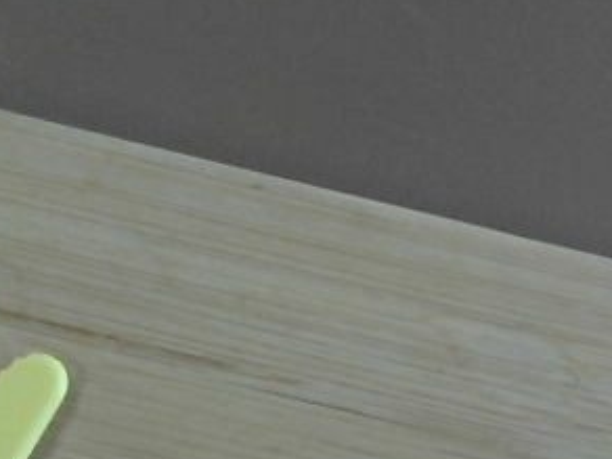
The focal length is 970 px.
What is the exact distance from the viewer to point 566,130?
0.682 ft

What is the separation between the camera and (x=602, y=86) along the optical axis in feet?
0.69

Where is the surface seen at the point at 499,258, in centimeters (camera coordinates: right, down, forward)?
(3.7, 0.6, 18.5)

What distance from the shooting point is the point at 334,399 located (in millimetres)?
177

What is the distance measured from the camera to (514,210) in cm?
20.2

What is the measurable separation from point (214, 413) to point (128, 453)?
1.6cm

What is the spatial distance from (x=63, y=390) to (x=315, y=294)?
4.7 cm

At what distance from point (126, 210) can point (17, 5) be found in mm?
60

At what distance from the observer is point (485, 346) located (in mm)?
179

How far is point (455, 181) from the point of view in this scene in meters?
0.20

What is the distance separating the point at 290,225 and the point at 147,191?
0.089 ft

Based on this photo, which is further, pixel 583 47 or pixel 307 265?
pixel 583 47

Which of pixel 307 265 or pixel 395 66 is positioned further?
pixel 395 66

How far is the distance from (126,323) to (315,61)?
2.80 inches

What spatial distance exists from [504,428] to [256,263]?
0.182 ft

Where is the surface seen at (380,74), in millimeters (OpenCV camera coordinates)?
(16, -33, 213)

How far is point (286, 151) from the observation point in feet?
0.68

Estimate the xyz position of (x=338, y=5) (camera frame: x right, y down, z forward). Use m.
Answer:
(0.007, -0.049, 0.219)

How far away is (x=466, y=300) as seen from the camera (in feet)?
0.60

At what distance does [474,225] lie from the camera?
0.20 meters
